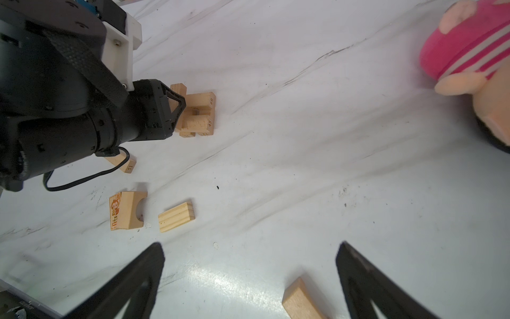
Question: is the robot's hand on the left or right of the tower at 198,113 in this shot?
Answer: right

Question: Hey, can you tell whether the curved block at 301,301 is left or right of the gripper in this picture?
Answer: right

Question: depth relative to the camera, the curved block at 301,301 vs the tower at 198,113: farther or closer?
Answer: closer

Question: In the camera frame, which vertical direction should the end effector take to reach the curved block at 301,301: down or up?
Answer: down

